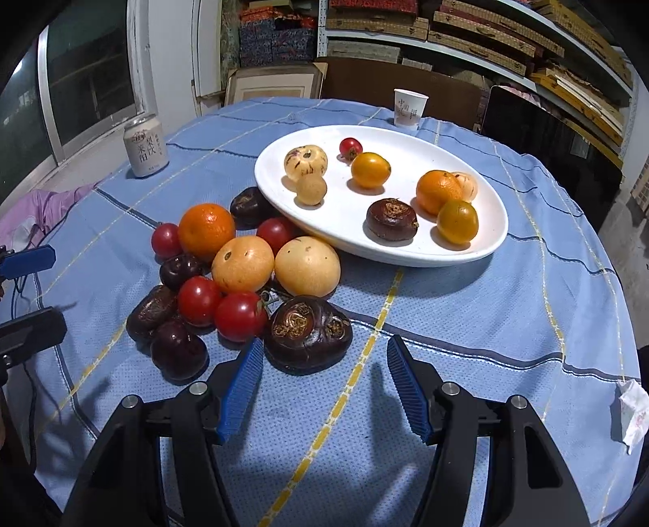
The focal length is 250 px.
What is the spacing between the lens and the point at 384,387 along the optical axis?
128 millimetres

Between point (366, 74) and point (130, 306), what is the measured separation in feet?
4.58

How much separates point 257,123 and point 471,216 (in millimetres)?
432

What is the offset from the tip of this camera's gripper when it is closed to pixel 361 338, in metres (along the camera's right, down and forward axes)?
(0.020, 0.001, 0.018)

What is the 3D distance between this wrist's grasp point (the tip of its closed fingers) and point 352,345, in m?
0.02

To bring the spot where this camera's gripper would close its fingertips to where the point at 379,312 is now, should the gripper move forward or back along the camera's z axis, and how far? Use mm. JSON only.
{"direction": "forward", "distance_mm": 30}

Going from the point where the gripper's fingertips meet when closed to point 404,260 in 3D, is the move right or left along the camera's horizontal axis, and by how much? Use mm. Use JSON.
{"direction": "right", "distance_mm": 46}

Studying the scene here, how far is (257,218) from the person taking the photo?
7.81 inches

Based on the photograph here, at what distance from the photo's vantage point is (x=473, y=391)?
0.400ft

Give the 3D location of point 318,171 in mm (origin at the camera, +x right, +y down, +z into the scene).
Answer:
(-7, -95, 212)

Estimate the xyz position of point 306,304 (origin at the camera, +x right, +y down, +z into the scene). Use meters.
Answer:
(-0.011, 0.015, 0.137)

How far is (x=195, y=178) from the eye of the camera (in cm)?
26.9

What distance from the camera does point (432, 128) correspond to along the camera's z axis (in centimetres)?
46.5

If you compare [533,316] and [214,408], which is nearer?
[214,408]

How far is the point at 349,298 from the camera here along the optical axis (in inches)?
6.49

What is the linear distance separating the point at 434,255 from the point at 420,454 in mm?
116

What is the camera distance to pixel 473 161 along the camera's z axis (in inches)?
14.34

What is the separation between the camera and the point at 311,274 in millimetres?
146

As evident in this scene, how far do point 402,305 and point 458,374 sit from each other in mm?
60

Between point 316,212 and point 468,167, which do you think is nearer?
point 316,212

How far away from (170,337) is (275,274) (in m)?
0.08

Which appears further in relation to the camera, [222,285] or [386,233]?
[386,233]

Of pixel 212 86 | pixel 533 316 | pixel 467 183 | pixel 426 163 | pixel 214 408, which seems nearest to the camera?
pixel 214 408

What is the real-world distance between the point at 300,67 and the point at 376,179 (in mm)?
1326

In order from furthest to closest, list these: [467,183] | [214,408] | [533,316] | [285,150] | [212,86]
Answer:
1. [212,86]
2. [285,150]
3. [467,183]
4. [533,316]
5. [214,408]

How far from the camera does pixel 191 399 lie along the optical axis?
65 mm

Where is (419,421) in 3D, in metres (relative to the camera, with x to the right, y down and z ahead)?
(0.031, 0.048, 0.068)
